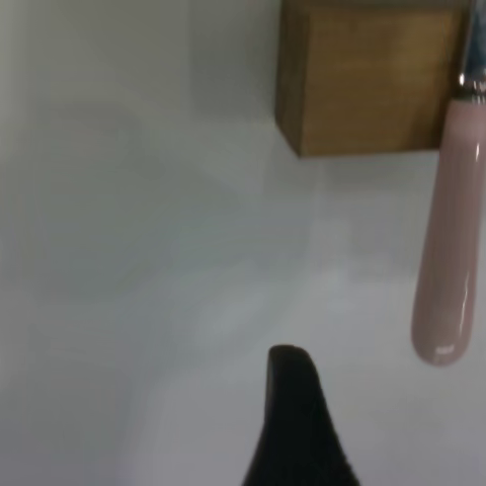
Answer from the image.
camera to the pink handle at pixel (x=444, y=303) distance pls About 139 millimeters.
